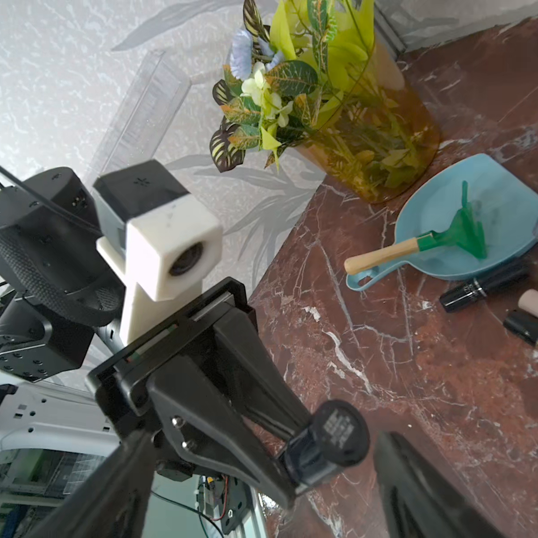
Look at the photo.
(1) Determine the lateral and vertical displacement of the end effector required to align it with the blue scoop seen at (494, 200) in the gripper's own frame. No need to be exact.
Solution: Right by 0.25 metres; up by 0.00 metres.
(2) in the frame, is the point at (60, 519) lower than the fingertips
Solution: Yes.
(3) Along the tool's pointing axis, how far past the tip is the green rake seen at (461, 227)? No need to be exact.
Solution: Approx. 0.26 metres.
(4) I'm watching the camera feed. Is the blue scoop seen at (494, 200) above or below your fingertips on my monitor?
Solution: Above.
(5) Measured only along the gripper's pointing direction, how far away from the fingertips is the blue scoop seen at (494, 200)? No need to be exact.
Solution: Approx. 0.27 metres.
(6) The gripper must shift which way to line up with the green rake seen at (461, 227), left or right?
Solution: Right.
